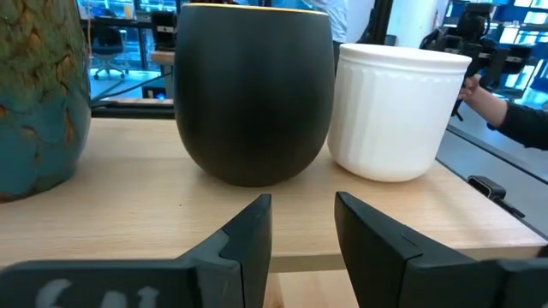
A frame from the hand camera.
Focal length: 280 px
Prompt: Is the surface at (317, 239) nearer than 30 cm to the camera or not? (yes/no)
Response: Yes.

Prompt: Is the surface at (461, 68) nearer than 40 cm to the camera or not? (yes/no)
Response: Yes.

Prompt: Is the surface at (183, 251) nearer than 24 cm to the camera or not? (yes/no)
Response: Yes.

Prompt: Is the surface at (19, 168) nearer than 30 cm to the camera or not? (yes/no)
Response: Yes.

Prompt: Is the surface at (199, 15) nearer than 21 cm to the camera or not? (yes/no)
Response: Yes.

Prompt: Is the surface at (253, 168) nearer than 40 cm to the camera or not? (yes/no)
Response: Yes.

